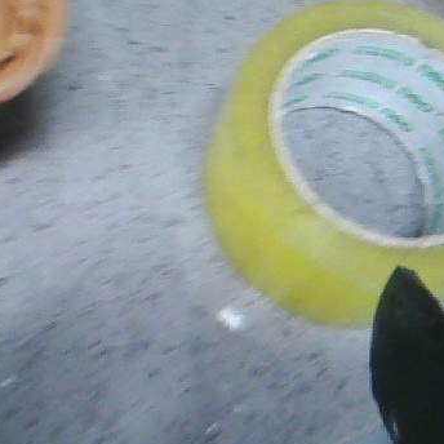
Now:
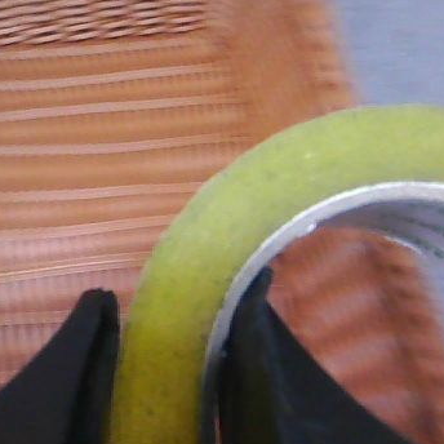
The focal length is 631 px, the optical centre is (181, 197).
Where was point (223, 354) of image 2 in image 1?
moved
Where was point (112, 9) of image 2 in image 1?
out of view
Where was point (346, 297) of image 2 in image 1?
out of view
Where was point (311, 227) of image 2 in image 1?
moved
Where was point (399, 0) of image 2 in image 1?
out of view
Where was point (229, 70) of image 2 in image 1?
out of view
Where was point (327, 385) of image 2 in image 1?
on the gripper
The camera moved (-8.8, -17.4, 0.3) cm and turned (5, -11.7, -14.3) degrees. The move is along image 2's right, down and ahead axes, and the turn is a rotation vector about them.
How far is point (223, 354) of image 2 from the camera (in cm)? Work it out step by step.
In image 1: it moved, so can't triangulate
Depth by eye ≈ 10.9 cm
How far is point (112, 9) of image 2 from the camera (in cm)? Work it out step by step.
In image 1: out of view, so can't triangulate
Depth by eye ≈ 34.8 cm
